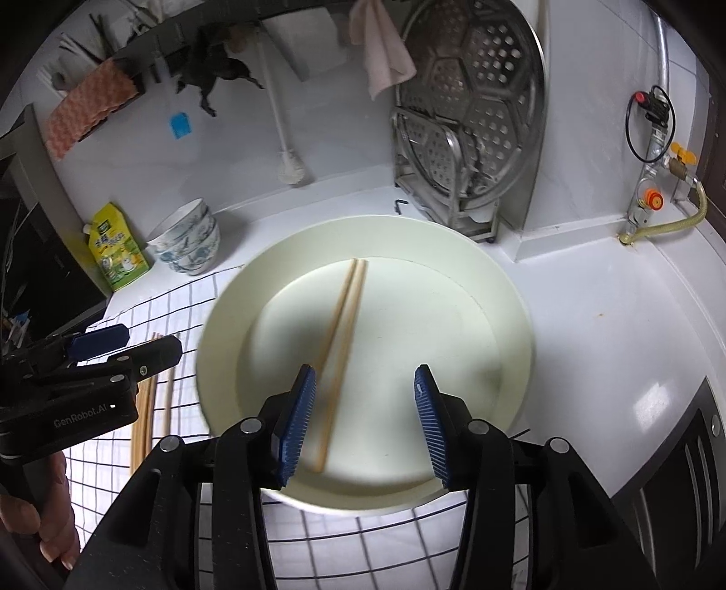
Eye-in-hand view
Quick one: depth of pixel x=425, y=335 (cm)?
26.4 cm

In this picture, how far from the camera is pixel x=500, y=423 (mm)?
173 mm

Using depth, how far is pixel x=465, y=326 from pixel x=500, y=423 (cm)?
11.1 cm

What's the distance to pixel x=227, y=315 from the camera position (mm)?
260 mm

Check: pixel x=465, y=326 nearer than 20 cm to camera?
no

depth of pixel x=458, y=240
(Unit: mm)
267 mm

